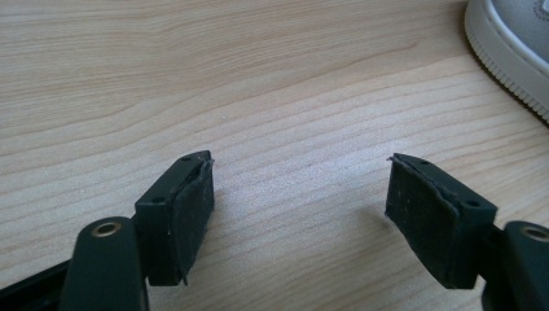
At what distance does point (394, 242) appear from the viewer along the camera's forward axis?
0.343 feet

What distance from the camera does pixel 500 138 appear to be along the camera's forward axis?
0.133 m

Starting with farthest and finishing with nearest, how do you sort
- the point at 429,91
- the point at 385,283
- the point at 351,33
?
the point at 351,33 > the point at 429,91 > the point at 385,283

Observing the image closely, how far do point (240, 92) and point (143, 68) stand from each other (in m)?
0.051

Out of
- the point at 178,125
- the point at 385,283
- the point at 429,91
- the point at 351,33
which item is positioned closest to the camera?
the point at 385,283

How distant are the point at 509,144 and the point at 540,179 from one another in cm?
1.9

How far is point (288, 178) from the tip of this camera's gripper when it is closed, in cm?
0.5

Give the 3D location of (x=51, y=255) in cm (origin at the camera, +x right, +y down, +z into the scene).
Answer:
(-7.6, 3.4, 9.5)

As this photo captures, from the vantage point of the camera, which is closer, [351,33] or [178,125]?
[178,125]

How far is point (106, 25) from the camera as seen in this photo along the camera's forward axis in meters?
0.155

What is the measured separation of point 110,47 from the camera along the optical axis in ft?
0.480

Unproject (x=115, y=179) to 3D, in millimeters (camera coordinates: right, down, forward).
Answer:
(-62, 9, 110)

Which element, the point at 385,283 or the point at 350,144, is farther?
the point at 350,144

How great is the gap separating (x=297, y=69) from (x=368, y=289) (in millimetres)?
107

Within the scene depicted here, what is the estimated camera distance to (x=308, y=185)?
11.4cm

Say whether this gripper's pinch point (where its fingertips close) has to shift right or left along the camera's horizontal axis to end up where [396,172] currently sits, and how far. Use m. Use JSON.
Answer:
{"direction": "right", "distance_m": 0.029}

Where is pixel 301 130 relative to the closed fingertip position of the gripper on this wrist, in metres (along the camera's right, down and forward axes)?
(0.002, -0.019, 0.014)

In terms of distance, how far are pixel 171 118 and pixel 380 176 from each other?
0.095m

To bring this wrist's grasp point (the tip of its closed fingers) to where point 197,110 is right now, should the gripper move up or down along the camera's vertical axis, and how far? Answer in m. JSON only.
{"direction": "up", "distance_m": 0.028}

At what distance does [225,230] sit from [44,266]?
60mm

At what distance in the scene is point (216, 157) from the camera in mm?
118

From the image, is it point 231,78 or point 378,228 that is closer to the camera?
point 378,228

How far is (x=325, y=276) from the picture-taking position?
0.318 ft

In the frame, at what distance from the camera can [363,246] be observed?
0.103 m

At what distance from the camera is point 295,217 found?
0.352ft

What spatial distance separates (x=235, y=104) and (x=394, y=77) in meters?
0.086

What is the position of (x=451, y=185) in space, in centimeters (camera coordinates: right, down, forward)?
(4.6, 0.8, 7.2)
